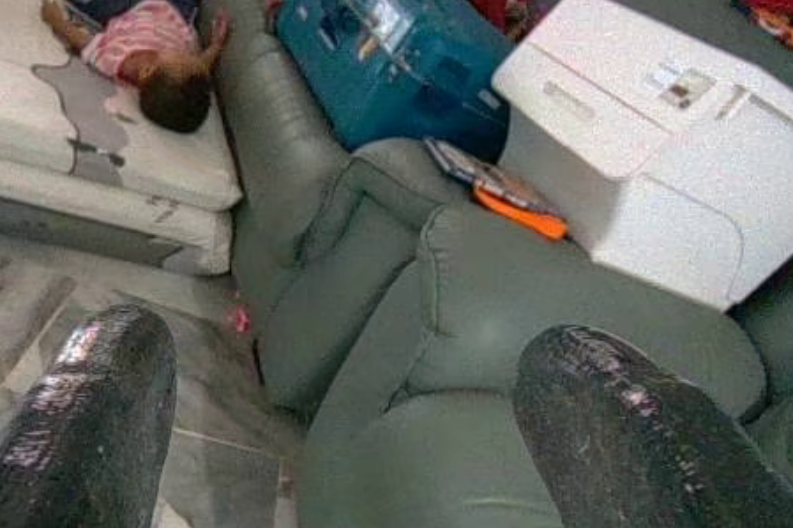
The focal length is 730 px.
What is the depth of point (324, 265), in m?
1.118
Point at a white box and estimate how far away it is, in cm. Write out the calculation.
Position in the image: (687, 166)
Endpoints: (617, 268), (715, 48)
Size in the image = √((715 - 617)² + (268 - 48)²) = 241 px
Physical size ≈ 28.5 cm
Distance = focal length · physical size / size in the image = 730 · 28.5 / 241 = 86.3 cm
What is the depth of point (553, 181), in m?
1.005
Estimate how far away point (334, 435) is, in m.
0.958
